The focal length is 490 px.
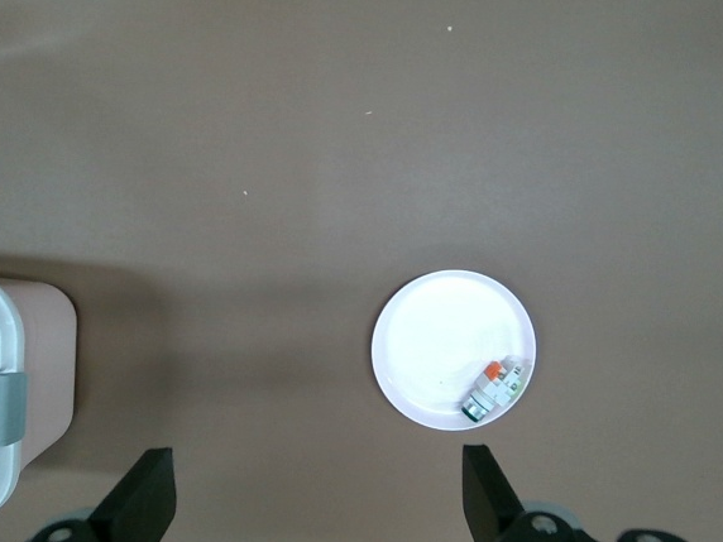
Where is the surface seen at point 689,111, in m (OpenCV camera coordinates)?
(0.364, -0.177, 0.549)

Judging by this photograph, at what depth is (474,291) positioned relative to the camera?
1.832 ft

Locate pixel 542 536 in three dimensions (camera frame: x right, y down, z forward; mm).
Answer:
(37, 55, 100)

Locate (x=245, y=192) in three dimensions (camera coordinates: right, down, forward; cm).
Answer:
(-13.4, -9.0, 56.3)

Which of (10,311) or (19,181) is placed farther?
(19,181)

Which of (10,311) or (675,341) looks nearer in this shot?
(10,311)

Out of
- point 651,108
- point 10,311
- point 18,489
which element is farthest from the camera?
point 18,489

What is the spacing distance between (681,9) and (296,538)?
75.1cm

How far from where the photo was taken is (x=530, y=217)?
1.837 ft

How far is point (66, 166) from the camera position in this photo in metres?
0.565

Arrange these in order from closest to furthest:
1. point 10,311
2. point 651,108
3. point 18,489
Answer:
point 10,311
point 651,108
point 18,489

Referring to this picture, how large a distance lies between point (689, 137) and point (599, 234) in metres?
0.144

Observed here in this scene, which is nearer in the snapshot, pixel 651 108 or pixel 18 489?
pixel 651 108

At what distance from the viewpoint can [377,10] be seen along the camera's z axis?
54.8 cm

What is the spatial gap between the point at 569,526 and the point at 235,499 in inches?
22.27

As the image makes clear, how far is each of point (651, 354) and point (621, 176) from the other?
20.8 cm

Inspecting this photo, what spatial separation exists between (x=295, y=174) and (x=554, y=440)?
0.433m

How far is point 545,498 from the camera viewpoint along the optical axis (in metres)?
0.578

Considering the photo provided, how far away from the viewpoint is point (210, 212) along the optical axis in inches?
22.26

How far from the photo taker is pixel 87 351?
22.75 inches

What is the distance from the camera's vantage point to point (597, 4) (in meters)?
0.544

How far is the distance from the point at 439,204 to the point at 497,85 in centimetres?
14.7

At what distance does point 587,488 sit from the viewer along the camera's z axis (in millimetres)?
577
